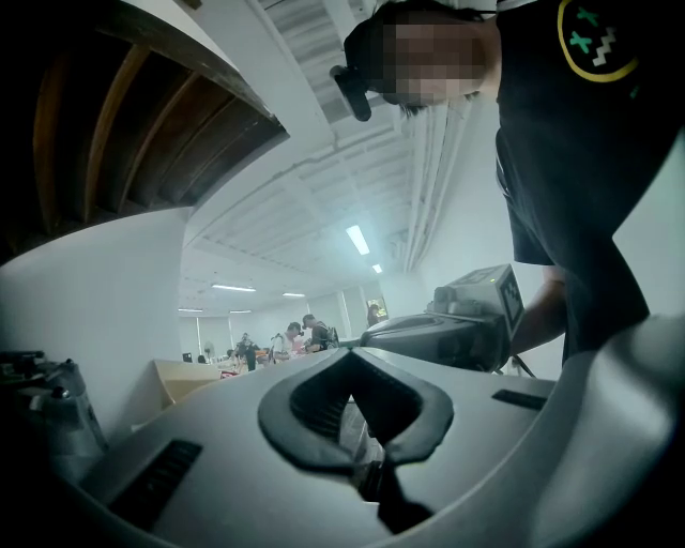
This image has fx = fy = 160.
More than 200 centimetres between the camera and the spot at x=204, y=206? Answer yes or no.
No
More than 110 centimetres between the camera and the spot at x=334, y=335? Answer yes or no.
Yes
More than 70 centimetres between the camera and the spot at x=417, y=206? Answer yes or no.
Yes
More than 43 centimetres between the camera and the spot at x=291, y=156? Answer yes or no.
Yes
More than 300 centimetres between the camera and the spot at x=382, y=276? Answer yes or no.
Yes
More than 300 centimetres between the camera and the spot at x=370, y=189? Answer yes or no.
No
